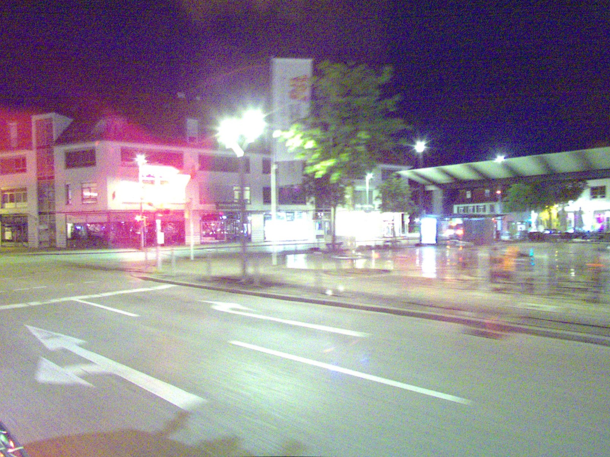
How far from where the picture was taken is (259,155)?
43511 millimetres

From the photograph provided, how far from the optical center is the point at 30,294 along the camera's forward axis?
10051 mm

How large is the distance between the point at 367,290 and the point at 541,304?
3348 mm

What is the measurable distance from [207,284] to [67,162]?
114ft

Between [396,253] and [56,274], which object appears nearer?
[56,274]

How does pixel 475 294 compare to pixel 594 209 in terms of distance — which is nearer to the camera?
pixel 475 294

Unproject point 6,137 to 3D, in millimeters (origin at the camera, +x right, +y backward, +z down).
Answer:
(-33817, -41394, -10044)

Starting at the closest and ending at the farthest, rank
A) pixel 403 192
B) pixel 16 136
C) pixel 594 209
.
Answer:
pixel 403 192, pixel 16 136, pixel 594 209

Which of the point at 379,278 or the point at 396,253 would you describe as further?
the point at 396,253

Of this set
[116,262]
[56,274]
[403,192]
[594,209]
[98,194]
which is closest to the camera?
[56,274]

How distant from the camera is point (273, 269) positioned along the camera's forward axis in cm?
1407

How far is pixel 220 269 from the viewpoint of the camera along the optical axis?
48.1 ft

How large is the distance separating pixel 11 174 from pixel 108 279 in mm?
36221

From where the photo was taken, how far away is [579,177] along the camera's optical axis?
7876 millimetres

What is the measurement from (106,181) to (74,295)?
2942cm

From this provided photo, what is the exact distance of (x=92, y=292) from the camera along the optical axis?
405 inches

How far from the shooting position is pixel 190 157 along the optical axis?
39.8 m

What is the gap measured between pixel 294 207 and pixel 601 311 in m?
41.2

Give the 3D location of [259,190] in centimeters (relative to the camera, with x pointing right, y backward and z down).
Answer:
(-536, -4422, -429)

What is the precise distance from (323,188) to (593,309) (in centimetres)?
1881

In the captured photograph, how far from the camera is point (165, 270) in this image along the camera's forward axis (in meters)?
16.4

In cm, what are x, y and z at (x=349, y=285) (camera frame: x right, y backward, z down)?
(110, -958, 139)

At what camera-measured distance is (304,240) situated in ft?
159
